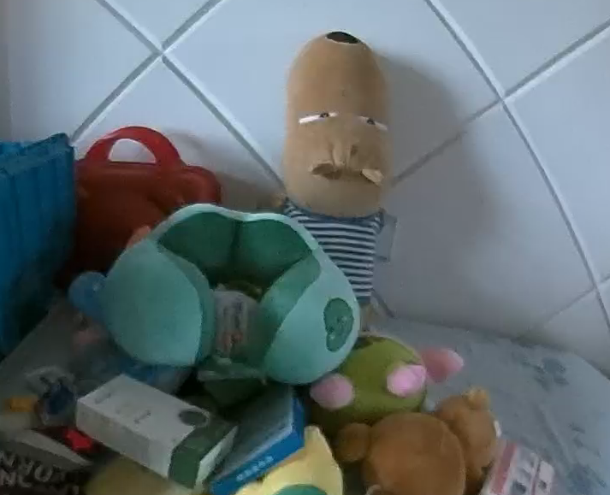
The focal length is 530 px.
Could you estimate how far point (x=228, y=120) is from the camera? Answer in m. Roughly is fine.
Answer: Estimated at 0.89 metres.
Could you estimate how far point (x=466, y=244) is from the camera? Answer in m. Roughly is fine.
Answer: Estimated at 0.96 metres.
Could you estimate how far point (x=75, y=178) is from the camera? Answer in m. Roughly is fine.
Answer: Estimated at 0.79 metres.
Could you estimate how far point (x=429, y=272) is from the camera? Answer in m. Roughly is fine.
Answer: Estimated at 0.97 metres.
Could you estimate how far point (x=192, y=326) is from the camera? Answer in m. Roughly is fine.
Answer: Estimated at 0.50 metres.
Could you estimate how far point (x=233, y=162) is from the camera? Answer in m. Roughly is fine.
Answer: Estimated at 0.92 metres.
